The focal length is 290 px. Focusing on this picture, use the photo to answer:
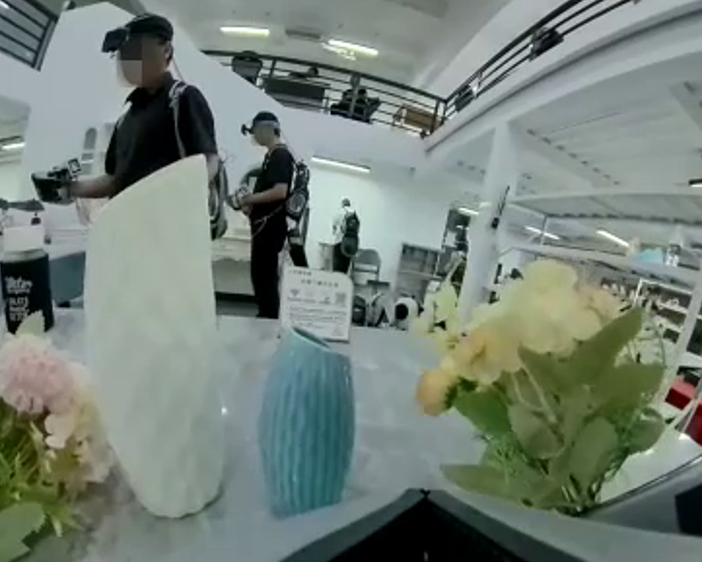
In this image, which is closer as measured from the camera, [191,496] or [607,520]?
[607,520]

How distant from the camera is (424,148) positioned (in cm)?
496.4

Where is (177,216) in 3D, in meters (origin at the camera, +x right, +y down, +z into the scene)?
(-0.079, -0.031, 0.134)

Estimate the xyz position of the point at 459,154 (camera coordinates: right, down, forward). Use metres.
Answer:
(1.518, -1.934, 4.132)

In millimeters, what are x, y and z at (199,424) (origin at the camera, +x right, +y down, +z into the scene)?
(-90, 76, 152)

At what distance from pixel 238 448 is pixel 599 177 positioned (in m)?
4.89

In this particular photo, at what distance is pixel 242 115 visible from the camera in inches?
125.85

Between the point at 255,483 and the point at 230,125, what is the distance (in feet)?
12.15

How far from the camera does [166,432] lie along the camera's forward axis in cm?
13.6

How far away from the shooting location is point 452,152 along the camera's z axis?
13.459 feet

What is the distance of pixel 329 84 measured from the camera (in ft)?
16.06

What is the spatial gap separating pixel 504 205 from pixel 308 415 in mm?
3014

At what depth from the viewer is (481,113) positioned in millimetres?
3119

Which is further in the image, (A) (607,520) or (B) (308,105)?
(B) (308,105)

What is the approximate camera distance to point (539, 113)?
2290 mm

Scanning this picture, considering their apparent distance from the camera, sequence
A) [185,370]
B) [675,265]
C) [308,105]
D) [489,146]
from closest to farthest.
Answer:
1. [185,370]
2. [675,265]
3. [489,146]
4. [308,105]

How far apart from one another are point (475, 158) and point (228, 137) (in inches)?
129.02

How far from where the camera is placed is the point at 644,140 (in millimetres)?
2024

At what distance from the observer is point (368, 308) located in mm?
2862

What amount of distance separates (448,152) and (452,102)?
4.997 ft

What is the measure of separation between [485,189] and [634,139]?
173.2cm

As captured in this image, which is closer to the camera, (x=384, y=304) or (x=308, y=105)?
(x=384, y=304)

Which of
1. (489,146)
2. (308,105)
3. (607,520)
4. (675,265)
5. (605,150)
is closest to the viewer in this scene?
(607,520)
